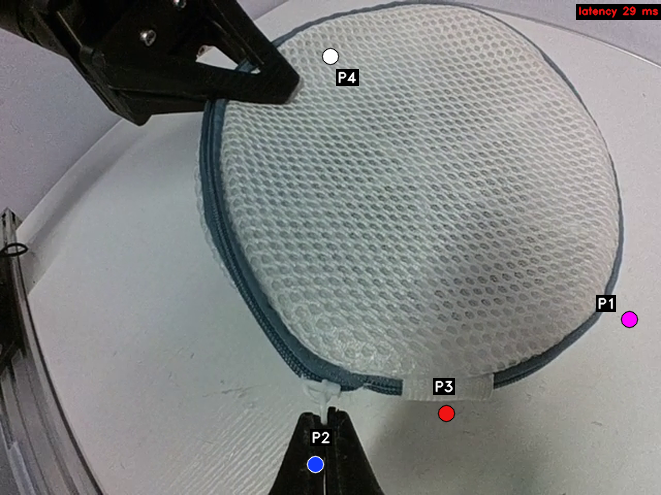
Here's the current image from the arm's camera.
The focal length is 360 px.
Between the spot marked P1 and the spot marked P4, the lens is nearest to the spot marked P4.
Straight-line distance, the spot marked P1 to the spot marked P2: 0.22 m.
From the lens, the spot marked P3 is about 0.17 m away.
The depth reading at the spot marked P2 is 0.07 m.
